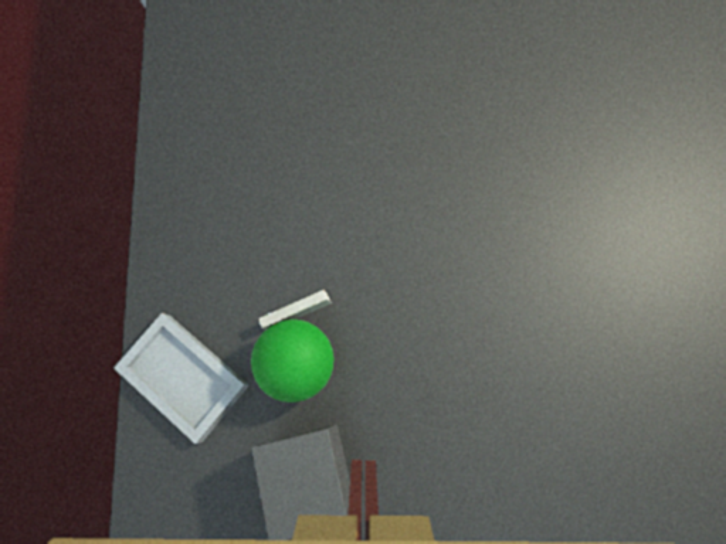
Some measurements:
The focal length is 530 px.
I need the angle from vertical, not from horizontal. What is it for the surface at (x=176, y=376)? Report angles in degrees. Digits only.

90

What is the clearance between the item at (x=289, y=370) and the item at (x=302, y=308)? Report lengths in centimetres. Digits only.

0.6

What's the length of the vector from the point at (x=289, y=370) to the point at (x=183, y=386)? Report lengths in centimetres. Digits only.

12.1

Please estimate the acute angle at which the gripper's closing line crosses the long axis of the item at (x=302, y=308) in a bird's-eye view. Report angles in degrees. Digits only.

24

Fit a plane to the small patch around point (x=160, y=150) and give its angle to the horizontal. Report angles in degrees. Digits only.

0

